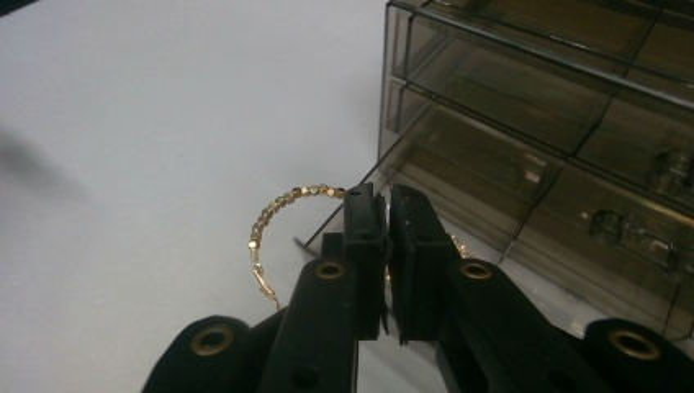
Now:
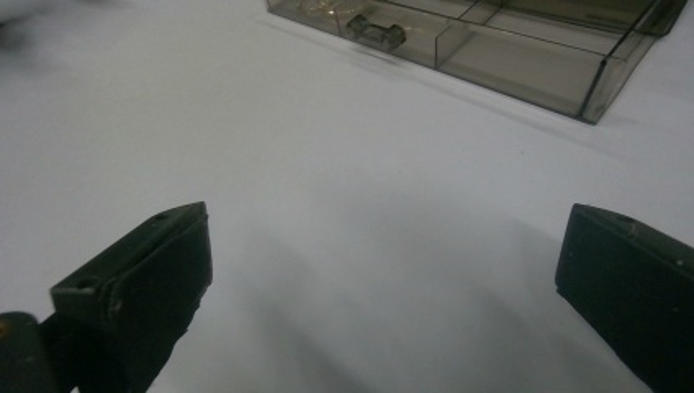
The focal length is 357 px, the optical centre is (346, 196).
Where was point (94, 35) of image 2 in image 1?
[23, 265]
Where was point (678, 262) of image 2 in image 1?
on the gripper
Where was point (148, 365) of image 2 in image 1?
on the gripper
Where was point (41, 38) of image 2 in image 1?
out of view
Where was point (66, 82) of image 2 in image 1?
out of view
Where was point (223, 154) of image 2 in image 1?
out of view
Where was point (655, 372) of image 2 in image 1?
on the gripper
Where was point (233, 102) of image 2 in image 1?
out of view
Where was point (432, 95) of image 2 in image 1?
out of view
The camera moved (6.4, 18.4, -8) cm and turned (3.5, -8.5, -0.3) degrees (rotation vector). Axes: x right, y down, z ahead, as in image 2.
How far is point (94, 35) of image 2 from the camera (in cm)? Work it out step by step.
In image 1: (23, 265)
Lens distortion: small
Corrected for the turn = (23, 265) rotated by (-3.5, 8.5, 0.3) degrees = (105, 278)
Shift in y = 278 - 35 = 243 px
Pixels from centre = 278 - 196 = 82 px
Depth = (focal length × move down - pixels from centre × move ahead) / shift = (357 × 18.4 - 82 × (-8)) / 243 = (6568.8 - (-656)) / 243 = 7224.8 / 243 = 29.7 cm
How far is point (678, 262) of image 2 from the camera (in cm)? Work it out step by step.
In image 1: it moves with the camera, so can't triangulate
Depth ≈ 6.1 cm
